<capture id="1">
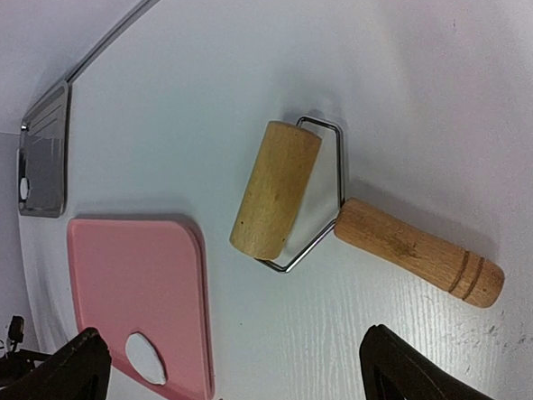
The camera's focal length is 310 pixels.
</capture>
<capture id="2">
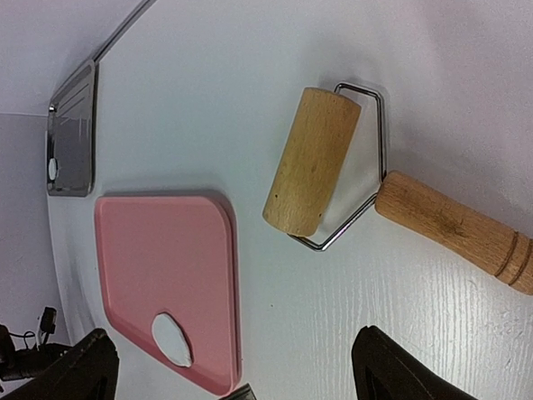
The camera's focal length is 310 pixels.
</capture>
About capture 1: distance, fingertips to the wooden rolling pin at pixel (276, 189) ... 0.12 m.
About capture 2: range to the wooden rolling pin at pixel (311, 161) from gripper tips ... 0.12 m.
